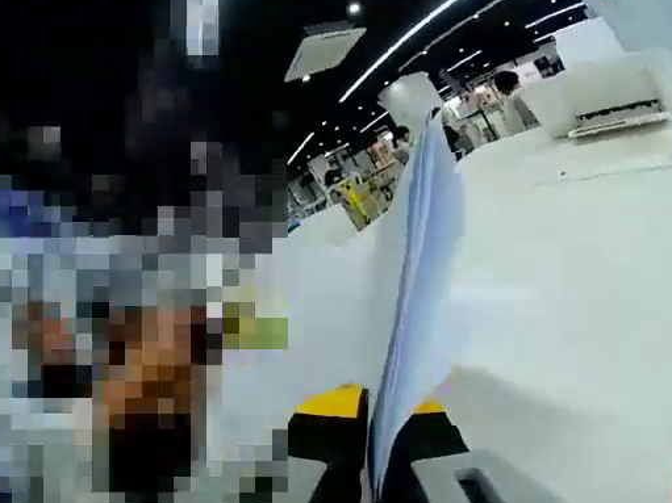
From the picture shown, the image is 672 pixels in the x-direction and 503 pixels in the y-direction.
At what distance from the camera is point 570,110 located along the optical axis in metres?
0.400

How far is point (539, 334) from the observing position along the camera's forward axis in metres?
0.135

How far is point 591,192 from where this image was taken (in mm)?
218

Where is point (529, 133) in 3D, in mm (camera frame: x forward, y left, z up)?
(719, -651, 423)

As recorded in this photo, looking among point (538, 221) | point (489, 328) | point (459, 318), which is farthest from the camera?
point (538, 221)

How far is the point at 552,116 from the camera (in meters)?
0.441

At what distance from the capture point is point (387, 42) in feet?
12.087

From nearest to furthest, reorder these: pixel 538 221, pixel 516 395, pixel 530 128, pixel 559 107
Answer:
pixel 516 395, pixel 538 221, pixel 559 107, pixel 530 128

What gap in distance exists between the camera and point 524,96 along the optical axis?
45.6 cm

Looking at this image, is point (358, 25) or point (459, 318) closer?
point (459, 318)

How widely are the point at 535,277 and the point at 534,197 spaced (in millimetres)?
192

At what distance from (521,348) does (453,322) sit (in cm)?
7.2

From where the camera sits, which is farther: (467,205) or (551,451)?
(467,205)

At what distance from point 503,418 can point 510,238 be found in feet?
0.700

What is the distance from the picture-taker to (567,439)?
6.9 centimetres

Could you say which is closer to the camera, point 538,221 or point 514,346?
point 514,346

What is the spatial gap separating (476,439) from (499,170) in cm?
57.5

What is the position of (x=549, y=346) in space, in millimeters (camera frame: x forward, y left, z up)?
(123, -127, -57)

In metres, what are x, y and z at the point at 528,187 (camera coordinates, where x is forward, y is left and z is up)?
(0.347, -0.295, 0.105)

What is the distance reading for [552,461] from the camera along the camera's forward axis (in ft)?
0.212

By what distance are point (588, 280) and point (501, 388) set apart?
0.107 meters

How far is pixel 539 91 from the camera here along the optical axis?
416mm

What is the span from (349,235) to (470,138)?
2.178m
